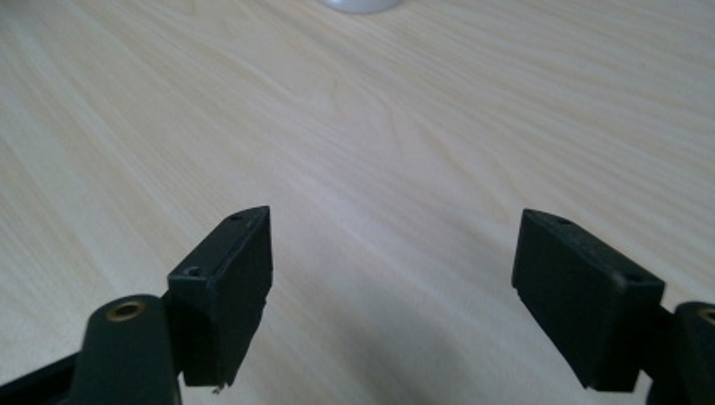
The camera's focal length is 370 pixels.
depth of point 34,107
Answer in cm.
Maybe 19.9 cm.
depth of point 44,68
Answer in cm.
Maybe 21.7 cm.
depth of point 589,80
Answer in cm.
Maybe 21.2 cm.
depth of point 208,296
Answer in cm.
Maybe 6.5 cm.
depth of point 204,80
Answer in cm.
Maybe 21.1 cm.
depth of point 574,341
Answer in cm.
Maybe 7.4 cm.
